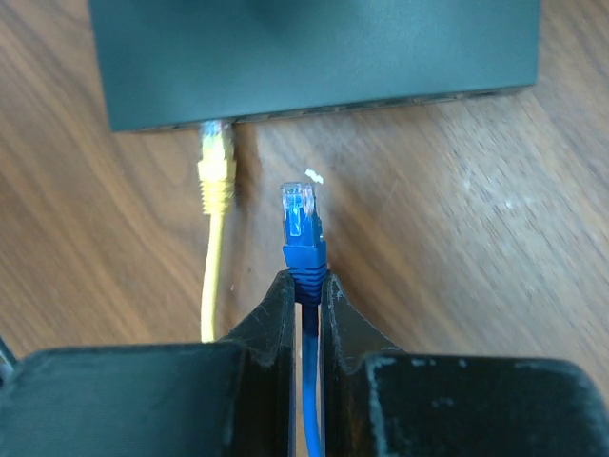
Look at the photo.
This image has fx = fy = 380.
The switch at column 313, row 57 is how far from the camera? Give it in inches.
5.0 inches
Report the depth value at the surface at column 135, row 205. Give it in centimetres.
18.7 centimetres
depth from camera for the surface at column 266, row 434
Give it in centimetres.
5.7 centimetres
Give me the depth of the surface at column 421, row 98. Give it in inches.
5.1 inches
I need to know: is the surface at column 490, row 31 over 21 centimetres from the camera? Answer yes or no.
no
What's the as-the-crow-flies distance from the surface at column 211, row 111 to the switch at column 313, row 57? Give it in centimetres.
4.3 centimetres
